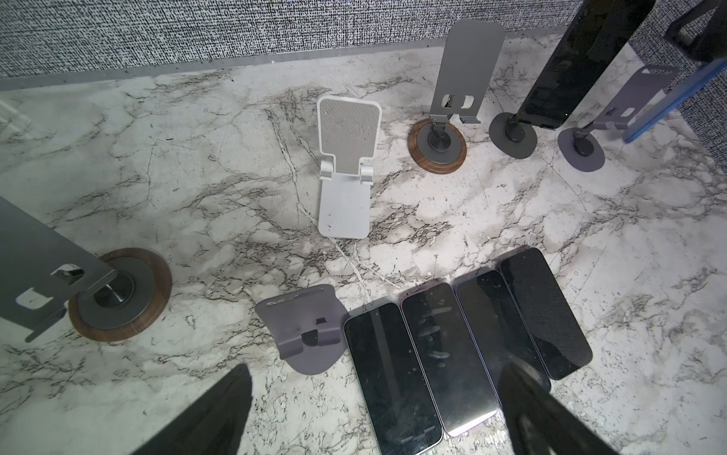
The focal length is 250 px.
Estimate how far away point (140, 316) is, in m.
0.270
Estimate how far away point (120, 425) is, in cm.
24.7
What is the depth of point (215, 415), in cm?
7.1
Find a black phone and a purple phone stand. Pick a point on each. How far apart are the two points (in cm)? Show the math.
Black phone: at (402, 413), depth: about 27.5 cm
Purple phone stand: at (304, 316), depth: about 22.3 cm
Offset across the image: about 14.6 cm
Depth offset = 27.5 - 22.3 = 5.2 cm
Straight-line distance = sqrt(offset across the image^2 + depth offset^2) = sqrt(14.6^2 + 5.2^2) = 15.5 cm
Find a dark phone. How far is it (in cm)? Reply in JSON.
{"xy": [607, 21], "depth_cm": 27.9}
